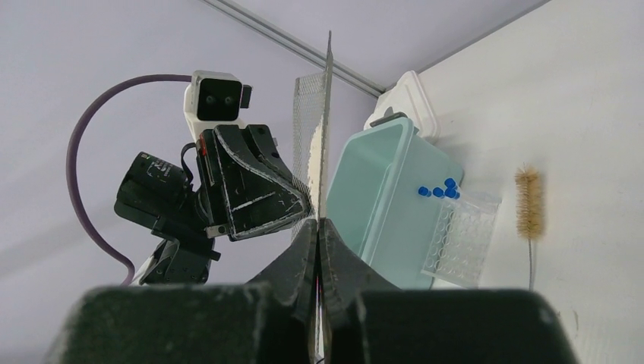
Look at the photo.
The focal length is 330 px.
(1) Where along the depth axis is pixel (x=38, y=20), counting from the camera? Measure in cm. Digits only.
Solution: 71.3
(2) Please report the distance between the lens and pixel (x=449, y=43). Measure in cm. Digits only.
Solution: 70.3
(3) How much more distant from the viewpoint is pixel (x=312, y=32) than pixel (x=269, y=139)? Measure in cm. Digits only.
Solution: 53.8
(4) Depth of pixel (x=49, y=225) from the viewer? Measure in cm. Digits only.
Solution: 69.5
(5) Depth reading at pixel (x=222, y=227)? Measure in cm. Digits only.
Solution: 28.1
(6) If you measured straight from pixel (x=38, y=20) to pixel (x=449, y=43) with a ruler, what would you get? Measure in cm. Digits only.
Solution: 89.9
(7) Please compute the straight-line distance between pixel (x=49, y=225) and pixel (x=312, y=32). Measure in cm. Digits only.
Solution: 75.6
